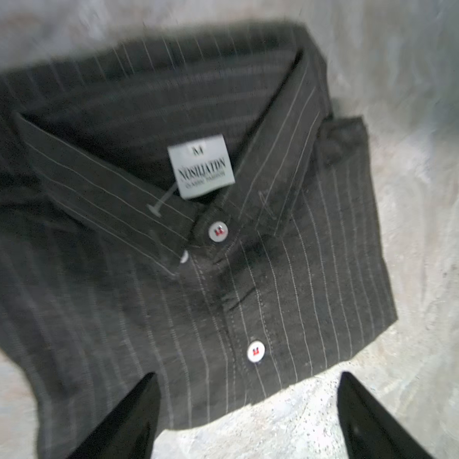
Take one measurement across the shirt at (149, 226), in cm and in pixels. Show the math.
True span ≈ 23.8 cm
Opposite edges: (107, 50), (198, 425)
Apparent span = √((198 - 107)² + (425 - 50)²) = 386 px
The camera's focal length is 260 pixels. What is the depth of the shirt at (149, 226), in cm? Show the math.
Depth = focal length × true span / apparent span = 260 × 23.8 / 386 = 16.0 cm
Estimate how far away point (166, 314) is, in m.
0.153
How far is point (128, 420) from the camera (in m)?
0.069
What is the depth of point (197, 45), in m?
0.188
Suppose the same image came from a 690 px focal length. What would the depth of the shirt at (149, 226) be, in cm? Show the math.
Depth = focal length × true span / apparent span = 690 × 23.8 / 386 = 42.5 cm
